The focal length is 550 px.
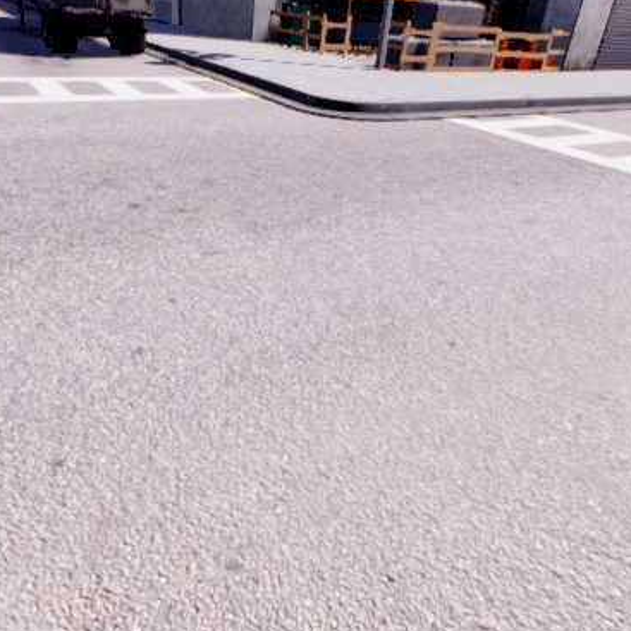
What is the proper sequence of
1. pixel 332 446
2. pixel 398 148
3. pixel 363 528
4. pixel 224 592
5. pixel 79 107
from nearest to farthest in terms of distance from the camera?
pixel 224 592, pixel 363 528, pixel 332 446, pixel 398 148, pixel 79 107

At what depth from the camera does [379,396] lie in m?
3.22

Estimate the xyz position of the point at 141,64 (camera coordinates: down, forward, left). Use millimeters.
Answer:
(-7043, 15112, 4902)

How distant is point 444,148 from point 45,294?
6999 millimetres

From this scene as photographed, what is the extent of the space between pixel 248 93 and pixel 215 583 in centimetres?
1177

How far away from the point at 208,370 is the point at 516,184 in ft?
18.8

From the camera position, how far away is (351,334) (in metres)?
3.78

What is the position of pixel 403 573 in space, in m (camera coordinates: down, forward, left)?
(1.04, 2.24, -0.35)

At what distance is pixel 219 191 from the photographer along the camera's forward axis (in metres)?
6.15

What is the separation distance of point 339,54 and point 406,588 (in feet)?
71.0

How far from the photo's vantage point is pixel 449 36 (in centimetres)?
1664

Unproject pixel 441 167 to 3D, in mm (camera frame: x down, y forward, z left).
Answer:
(-2097, 7916, -1758)

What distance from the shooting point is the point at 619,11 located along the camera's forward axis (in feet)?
67.6

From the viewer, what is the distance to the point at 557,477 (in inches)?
111

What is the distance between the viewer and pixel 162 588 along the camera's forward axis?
2059mm

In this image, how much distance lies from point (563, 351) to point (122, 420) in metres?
2.90

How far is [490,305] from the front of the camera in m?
4.36

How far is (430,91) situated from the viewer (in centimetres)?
1275

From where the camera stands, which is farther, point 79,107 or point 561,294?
point 79,107

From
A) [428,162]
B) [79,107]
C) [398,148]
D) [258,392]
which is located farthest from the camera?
[79,107]

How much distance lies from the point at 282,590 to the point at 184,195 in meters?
4.69

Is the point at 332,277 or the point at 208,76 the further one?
the point at 208,76

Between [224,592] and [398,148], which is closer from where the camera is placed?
[224,592]
